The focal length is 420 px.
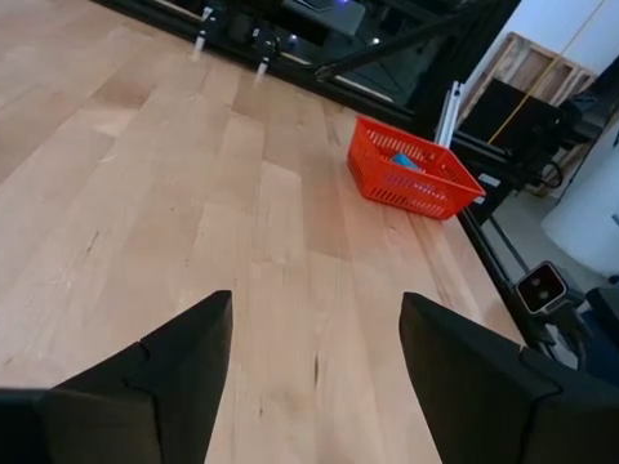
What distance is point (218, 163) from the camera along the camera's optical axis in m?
0.418

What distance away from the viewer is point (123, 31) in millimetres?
574

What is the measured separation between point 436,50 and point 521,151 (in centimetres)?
27.2

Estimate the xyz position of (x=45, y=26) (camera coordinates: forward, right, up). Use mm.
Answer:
(482, -322, 251)

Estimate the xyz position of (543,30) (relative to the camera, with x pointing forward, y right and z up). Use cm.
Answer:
(335.0, 178.8, 155.0)

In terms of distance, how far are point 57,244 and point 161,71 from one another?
0.348 meters

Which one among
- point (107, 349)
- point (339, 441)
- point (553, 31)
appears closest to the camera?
point (107, 349)

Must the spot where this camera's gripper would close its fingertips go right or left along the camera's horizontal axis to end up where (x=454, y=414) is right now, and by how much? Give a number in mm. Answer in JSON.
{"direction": "right", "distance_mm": 26}

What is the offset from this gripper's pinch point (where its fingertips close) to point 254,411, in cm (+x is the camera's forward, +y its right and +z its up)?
(12.4, -3.2, -8.2)

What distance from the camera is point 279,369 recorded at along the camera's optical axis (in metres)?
0.264

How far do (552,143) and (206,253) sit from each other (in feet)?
2.533

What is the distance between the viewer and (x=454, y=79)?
759 mm

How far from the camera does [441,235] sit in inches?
20.45

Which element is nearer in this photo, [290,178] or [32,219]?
[32,219]

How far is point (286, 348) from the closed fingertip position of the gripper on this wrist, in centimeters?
17.9

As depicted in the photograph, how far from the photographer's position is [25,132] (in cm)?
32.4

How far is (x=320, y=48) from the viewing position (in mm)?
1017

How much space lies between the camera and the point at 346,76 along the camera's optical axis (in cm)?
79.2

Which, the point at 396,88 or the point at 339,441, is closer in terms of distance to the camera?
the point at 339,441

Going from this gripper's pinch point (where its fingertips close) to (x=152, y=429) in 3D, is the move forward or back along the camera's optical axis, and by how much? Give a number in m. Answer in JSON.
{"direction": "back", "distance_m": 0.055}

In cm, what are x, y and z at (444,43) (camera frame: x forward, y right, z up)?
(76.3, 23.8, 33.6)

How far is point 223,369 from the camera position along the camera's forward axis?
9.4 centimetres

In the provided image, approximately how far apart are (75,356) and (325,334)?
166 millimetres

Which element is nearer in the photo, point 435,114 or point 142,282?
point 142,282

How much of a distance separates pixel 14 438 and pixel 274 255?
0.312 meters

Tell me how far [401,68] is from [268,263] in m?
0.621

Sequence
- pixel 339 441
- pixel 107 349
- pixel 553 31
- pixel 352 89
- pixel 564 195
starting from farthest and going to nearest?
pixel 564 195 > pixel 553 31 > pixel 352 89 > pixel 339 441 > pixel 107 349
